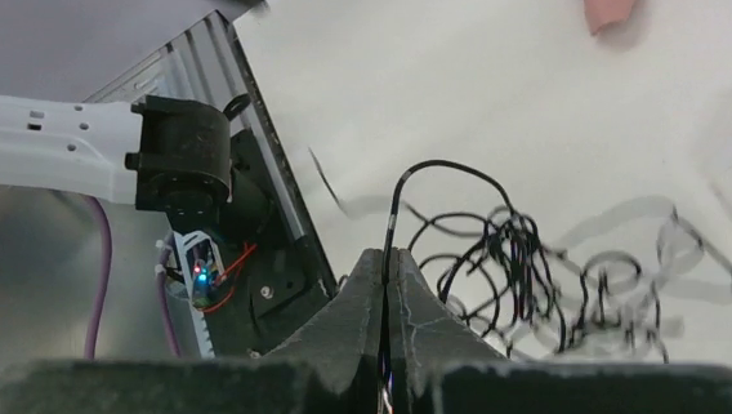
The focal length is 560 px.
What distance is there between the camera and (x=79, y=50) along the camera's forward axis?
0.683 meters

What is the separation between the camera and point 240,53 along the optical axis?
2.167 ft

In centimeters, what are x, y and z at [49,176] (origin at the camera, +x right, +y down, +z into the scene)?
(-21.7, -2.1, 39.2)

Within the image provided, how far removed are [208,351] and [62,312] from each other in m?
0.201

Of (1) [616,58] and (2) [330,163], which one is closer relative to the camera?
(1) [616,58]

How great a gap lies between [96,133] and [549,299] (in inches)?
13.48

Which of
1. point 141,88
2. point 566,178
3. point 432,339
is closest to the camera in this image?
point 432,339

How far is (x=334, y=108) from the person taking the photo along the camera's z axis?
1.817 ft

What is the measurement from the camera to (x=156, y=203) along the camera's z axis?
420 millimetres

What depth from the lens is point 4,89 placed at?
26.95 inches

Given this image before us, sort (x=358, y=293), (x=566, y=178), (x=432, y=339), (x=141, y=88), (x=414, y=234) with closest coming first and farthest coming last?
(x=432, y=339)
(x=358, y=293)
(x=566, y=178)
(x=414, y=234)
(x=141, y=88)

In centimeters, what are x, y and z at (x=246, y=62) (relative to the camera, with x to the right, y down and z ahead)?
(-13.8, -16.8, 65.1)

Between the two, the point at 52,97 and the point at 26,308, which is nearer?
the point at 26,308

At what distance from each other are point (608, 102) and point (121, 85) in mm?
579

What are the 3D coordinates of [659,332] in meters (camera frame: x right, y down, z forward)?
(0.193, 0.082, 0.358)

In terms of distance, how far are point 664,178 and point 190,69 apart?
0.530 m

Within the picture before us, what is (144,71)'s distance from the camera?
707mm

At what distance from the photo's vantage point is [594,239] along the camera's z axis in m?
0.399

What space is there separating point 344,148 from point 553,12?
0.229 meters

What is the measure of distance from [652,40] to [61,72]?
662 mm

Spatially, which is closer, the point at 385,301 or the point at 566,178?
the point at 385,301

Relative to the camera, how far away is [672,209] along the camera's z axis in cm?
38.5

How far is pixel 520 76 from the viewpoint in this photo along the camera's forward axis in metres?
0.482
